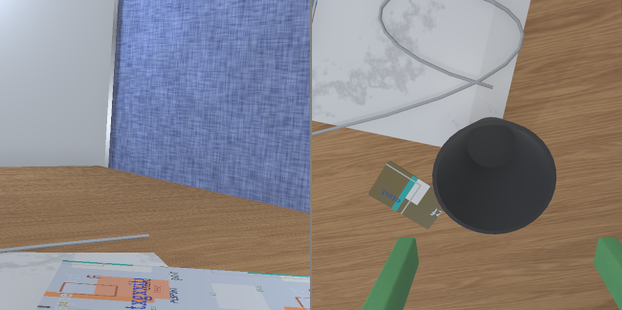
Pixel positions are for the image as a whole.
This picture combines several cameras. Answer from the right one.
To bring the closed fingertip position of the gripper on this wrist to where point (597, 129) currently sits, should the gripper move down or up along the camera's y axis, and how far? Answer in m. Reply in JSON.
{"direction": "up", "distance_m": 0.074}

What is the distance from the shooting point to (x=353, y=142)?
0.27 m

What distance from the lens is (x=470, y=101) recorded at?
240 mm

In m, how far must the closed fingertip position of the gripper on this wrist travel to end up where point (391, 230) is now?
0.23

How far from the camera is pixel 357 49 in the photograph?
0.23 m

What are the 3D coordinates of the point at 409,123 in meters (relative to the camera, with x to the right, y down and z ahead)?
(-0.062, -0.034, 0.253)

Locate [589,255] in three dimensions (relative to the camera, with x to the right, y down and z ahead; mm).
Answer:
(161, 133, 287)

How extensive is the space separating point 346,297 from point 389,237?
0.13 metres

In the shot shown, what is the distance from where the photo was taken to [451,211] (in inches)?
6.56

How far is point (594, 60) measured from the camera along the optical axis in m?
0.22

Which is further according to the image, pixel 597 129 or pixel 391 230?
pixel 391 230

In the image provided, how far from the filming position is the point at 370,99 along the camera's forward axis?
24.8cm

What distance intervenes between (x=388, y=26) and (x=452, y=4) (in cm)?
6.5

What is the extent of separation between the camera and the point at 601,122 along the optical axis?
0.23m

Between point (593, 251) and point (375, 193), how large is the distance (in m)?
0.28

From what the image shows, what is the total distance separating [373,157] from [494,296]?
0.25 meters

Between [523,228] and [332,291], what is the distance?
0.941ft

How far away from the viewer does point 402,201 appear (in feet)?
0.93

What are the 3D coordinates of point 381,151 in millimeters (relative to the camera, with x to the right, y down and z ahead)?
(-97, -3, 266)

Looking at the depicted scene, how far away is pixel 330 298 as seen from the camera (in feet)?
1.12

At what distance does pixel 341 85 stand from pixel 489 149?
16.9cm
